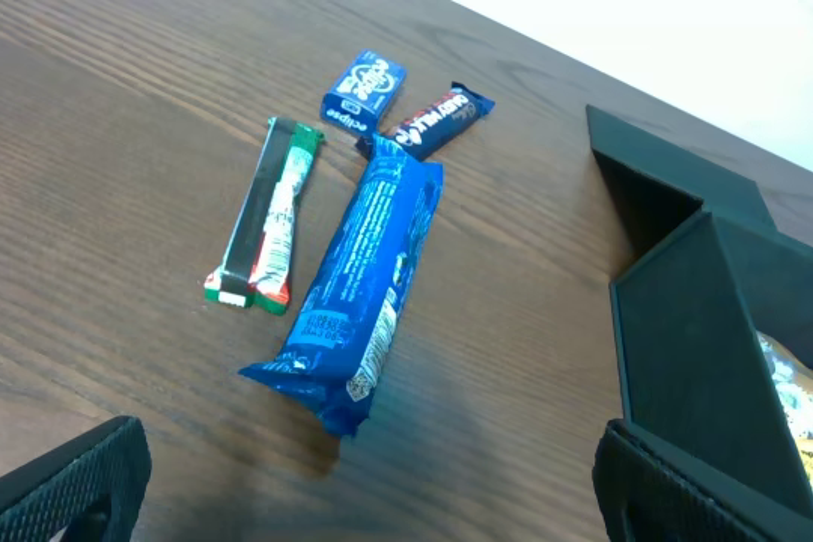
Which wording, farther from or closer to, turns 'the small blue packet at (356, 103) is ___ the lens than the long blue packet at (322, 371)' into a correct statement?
Farther from
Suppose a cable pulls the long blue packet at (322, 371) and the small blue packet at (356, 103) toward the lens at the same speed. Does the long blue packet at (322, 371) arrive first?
Yes
